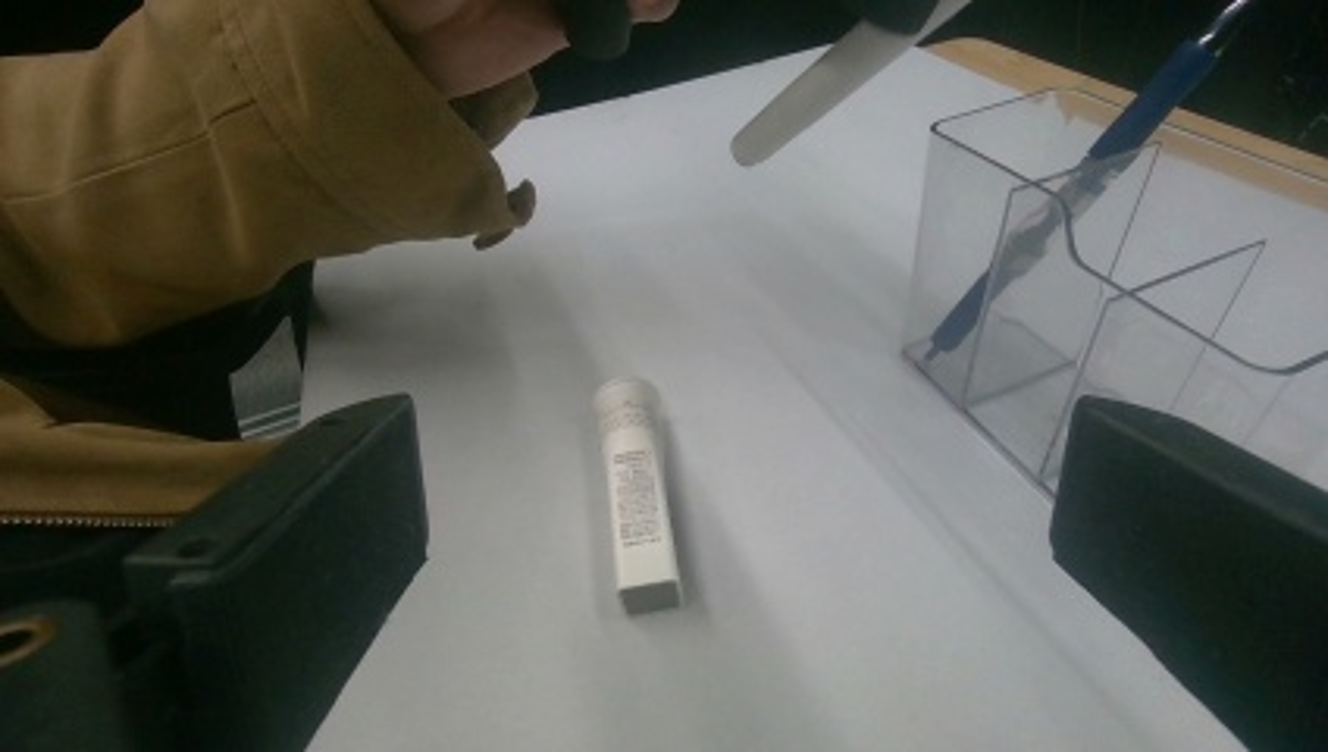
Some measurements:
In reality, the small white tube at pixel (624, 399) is 2 cm wide.
